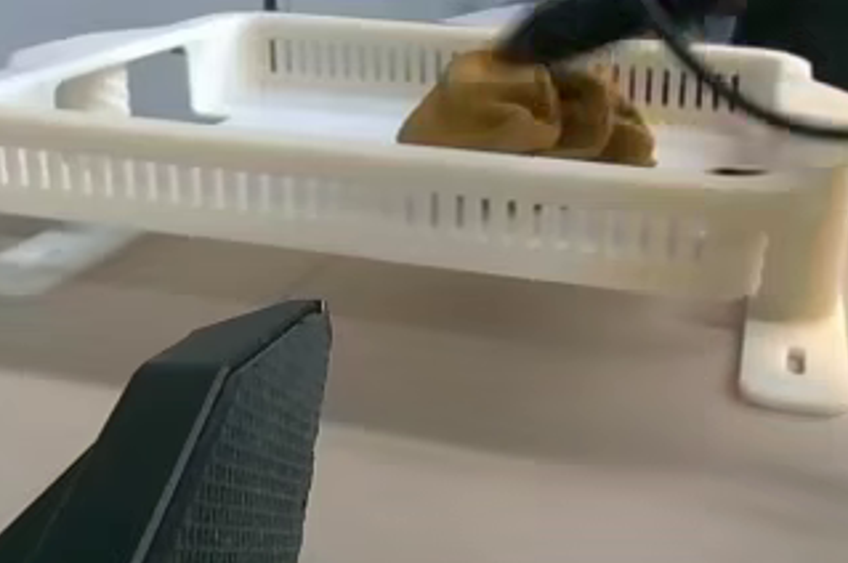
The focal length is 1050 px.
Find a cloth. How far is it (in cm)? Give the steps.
Position in the image: (490, 104)
Endpoints: (427, 95), (641, 117)
Apparent size = sqrt((641 - 427)^2 + (117 - 95)^2) = 215 px
Physical size: about 9.2 cm
Distance = focal length * physical size / apparent size = 1050 * 9.2 / 215 = 44.9 cm
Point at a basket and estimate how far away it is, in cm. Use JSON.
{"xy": [296, 160], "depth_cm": 37.4}
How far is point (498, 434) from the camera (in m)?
0.375
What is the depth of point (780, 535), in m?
0.318
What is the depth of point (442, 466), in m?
0.356
